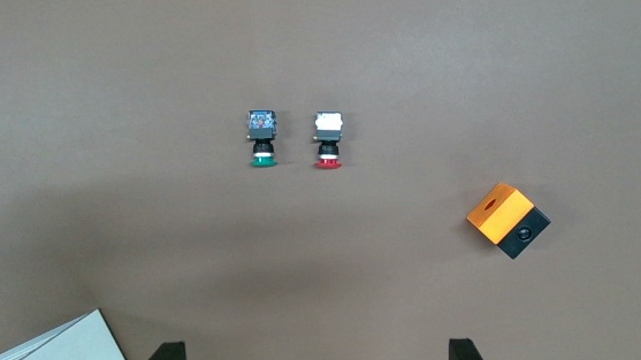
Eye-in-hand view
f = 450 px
The small yellow-capped push button at <504, 215> is roughly 8.8 cm across.
From where the picture was taken, the small yellow-capped push button at <504, 215> is about 58.2 cm away.
